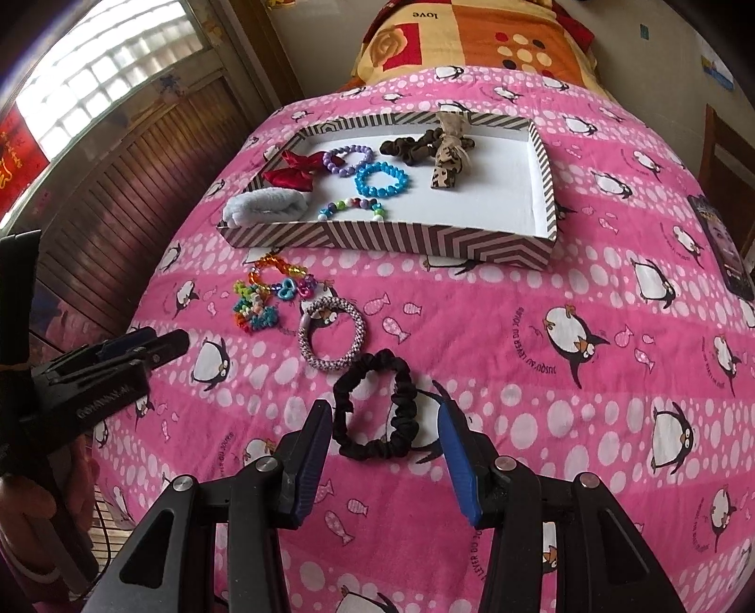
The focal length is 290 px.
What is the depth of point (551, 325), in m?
0.178
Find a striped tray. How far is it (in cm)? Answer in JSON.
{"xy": [431, 239], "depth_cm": 20.5}
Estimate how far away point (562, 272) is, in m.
0.193
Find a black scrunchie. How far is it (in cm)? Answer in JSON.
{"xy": [383, 360], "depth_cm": 18.5}
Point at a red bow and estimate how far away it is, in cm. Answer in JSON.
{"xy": [295, 177], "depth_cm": 28.2}
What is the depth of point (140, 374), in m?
0.110
